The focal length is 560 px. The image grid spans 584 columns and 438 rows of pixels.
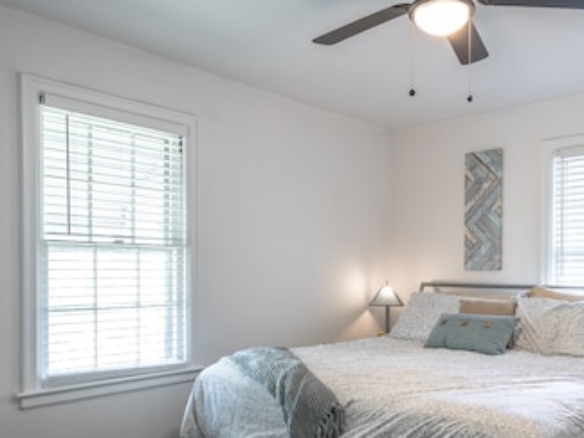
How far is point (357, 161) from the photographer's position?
4.82m

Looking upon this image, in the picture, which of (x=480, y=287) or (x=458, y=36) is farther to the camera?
(x=480, y=287)

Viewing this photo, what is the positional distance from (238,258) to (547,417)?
2.50m

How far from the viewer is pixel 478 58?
273cm

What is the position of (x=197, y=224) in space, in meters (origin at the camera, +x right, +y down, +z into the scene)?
(-0.58, 0.05, 3.70)

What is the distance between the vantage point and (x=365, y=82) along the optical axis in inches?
151

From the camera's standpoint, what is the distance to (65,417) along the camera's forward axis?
312 cm

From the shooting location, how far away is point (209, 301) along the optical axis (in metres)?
3.75

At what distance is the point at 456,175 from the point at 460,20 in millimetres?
2458

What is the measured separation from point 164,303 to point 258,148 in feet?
4.22

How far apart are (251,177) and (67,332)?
5.12 ft

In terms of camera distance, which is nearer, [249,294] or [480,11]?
[480,11]

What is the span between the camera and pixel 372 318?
4.84 metres

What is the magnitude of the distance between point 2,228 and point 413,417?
2.22 metres

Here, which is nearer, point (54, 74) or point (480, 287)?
point (54, 74)

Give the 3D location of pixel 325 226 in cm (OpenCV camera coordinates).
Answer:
(29, 7, 452)

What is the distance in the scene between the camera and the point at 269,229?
4.13 m

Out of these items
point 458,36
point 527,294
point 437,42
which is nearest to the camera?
point 458,36

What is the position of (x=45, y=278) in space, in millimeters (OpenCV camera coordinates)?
(-1256, 322, 3112)

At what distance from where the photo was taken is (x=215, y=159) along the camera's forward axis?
3.85 metres

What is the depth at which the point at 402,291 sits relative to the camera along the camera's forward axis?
485cm

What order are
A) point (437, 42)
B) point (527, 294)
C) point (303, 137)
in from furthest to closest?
point (303, 137) > point (527, 294) > point (437, 42)

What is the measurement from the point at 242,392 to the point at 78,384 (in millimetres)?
1002
